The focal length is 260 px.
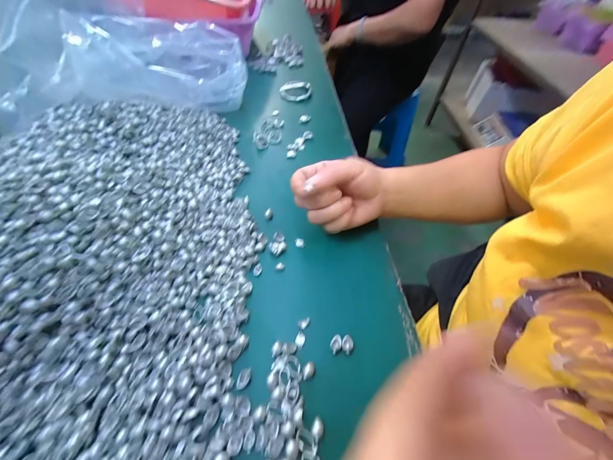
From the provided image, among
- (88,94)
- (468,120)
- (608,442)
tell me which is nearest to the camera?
(608,442)

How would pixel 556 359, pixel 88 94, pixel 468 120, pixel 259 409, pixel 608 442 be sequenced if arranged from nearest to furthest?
pixel 608 442
pixel 556 359
pixel 259 409
pixel 88 94
pixel 468 120

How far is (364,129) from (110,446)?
1183mm

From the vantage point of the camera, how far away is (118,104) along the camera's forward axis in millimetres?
361

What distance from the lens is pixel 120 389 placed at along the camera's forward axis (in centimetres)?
20.7

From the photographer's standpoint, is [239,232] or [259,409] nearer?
[259,409]

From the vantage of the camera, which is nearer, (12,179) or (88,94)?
(12,179)

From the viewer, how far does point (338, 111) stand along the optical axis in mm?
482

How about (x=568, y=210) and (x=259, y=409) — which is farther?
(x=259, y=409)

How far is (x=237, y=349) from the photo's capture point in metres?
0.229

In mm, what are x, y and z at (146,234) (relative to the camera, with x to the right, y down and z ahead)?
(-166, 5, 273)

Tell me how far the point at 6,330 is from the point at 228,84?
401 mm

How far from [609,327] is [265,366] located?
228 millimetres

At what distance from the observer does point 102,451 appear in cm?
18.5

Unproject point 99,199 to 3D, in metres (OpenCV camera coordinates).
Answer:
(-0.206, -0.030, 0.261)

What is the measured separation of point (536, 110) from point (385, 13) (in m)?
0.912

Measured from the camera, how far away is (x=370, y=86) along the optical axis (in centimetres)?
94.0

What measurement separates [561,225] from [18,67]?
571mm

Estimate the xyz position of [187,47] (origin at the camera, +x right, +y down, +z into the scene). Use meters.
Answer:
(-0.202, -0.310, 0.447)

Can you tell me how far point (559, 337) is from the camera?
0.524 feet

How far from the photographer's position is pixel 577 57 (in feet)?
3.394

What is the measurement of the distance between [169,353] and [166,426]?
0.174 feet

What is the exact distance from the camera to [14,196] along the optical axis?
233mm
